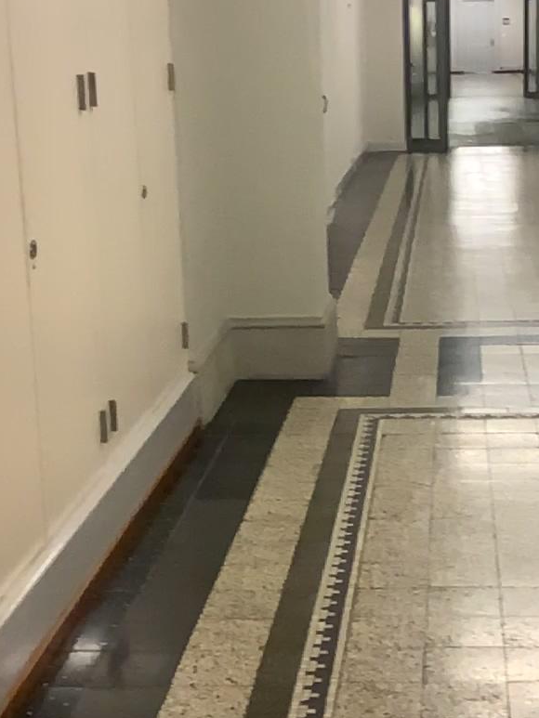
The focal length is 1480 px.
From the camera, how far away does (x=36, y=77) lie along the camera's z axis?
3.83m

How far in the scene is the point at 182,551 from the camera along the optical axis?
14.9 feet

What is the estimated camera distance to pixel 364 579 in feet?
13.8

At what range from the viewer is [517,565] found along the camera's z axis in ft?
13.9

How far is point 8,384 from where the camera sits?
12.0 feet
